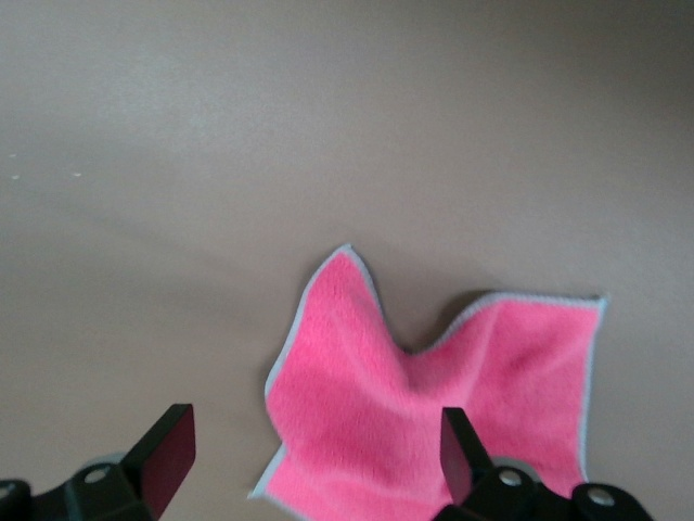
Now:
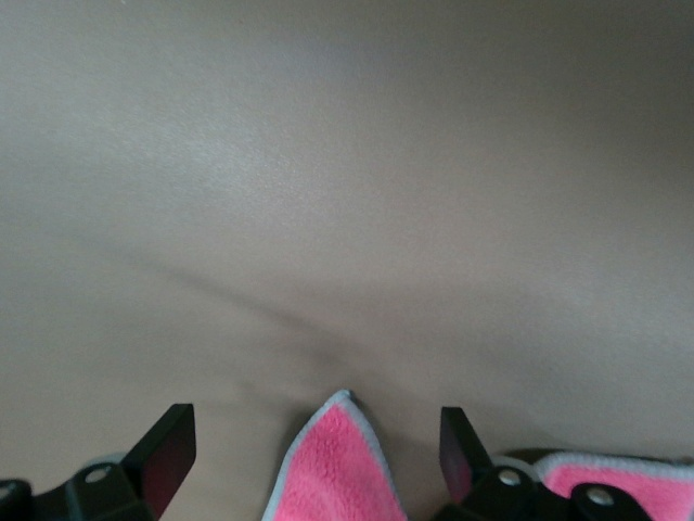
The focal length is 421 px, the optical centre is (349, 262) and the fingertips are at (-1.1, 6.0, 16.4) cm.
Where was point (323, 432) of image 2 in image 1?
[332, 269]
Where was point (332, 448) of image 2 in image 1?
[338, 279]
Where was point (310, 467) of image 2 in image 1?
[322, 295]
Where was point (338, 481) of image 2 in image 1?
[343, 301]
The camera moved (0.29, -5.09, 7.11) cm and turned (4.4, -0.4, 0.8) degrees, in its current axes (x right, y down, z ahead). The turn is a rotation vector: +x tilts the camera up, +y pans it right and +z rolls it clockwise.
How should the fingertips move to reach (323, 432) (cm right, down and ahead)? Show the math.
Match in image 1: (332, 269)
Lens distortion: small
Corrected for the turn = (332, 269) rotated by (-4.4, 0.4, -0.8) degrees = (335, 302)
Shift in y = 302 − 432 = -130 px
Pixels from centre = 302 − 262 = 40 px
Depth = (focal length × move down − pixels from centre × move ahead) ÷ shift = (421 × (-5.09) − 40 × 7.11) ÷ (-130) = (-2142.89 − 284.4) ÷ (-130) = -2427.29 ÷ (-130) = 18.7 cm
Right of the camera = (x − centre x) × depth ÷ focal length = (323 − 349) × 18.7 ÷ 421 = -1.2 cm
Down from the camera = (y − centre y) × depth ÷ focal length = (432 − 262) × 18.7 ÷ 421 = 7.6 cm
From the fingertips = (right, down, depth) − fingertips = (-1.2, 7.6, 18.7) − (-1.1, 6.0, 16.4) = (-0.1, 1.6, 2.3) cm
If I closed now, would that point be between the fingertips? no
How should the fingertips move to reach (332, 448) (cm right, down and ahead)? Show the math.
Match in image 1: (338, 279)
Lens distortion: small
Corrected for the turn = (338, 279) rotated by (-4.4, 0.4, -0.8) degrees = (341, 312)
Shift in y = 312 − 448 = -136 px
Pixels from centre = 312 − 262 = 50 px
Depth = (focal length × move down − pixels from centre × move ahead) ÷ shift = (421 × (-5.09) − 50 × 7.11) ÷ (-136) = (-2142.89 − 355.5) ÷ (-136) = -2498.39 ÷ (-136) = 18.4 cm
Right of the camera = (x − centre x) × depth ÷ focal length = (332 − 349) × 18.4 ÷ 421 = -0.7 cm
Down from the camera = (y − centre y) × depth ÷ focal length = (448 − 262) × 18.4 ÷ 421 = 8.1 cm
From the fingertips = (right, down, depth) − fingertips = (-0.7, 8.1, 18.4) − (-1.1, 6.0, 16.4) = (0.4, 2.1, 2.0) cm
If I closed now, would that point be between the fingertips? no
